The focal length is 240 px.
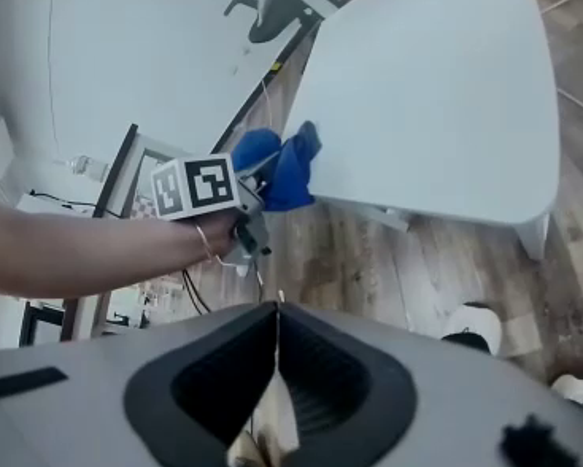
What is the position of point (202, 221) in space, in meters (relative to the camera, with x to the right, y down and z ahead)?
(-0.106, -0.012, 0.277)

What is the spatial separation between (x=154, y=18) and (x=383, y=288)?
2322 mm

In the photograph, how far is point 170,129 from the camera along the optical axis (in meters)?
2.339

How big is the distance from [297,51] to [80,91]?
91.24 inches

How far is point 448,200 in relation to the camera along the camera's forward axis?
0.161 m

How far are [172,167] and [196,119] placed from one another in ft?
8.134

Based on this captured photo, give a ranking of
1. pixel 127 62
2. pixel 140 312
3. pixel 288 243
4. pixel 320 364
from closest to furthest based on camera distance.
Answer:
1. pixel 320 364
2. pixel 288 243
3. pixel 127 62
4. pixel 140 312

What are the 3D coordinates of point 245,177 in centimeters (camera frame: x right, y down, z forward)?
(-6.0, -7.2, 30.1)

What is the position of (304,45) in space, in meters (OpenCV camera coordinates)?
(0.110, -1.420, 1.470)

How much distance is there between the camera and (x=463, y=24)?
0.490 feet

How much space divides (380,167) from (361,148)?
0.040 metres

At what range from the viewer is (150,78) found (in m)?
1.733

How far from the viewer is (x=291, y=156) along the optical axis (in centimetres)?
32.7

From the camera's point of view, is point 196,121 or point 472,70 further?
point 196,121

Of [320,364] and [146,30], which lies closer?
[320,364]

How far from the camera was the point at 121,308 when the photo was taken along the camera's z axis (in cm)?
377.7

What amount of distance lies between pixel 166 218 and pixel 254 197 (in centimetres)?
11.0

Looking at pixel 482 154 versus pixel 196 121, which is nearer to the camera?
pixel 482 154

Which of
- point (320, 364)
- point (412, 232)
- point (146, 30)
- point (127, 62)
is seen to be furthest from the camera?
point (127, 62)

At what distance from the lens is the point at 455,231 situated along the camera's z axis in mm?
524

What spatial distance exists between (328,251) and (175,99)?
7.195 feet

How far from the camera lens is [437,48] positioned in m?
0.175

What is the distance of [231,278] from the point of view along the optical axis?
151.6 cm
